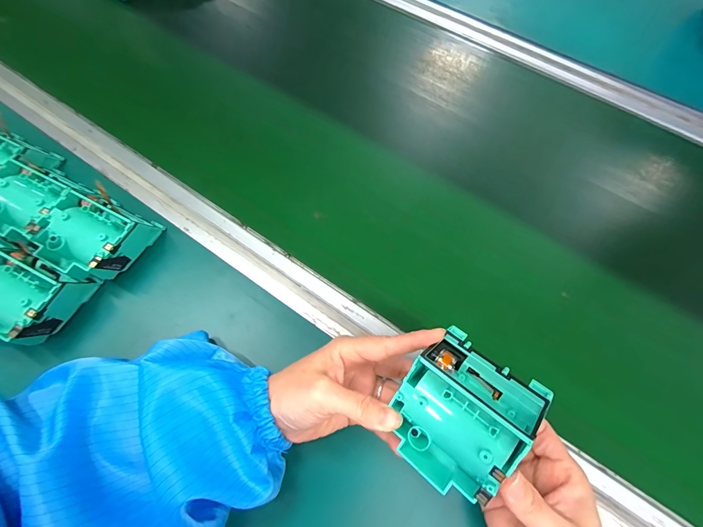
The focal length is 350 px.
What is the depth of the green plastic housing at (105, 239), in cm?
32.6
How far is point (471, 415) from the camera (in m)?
0.198
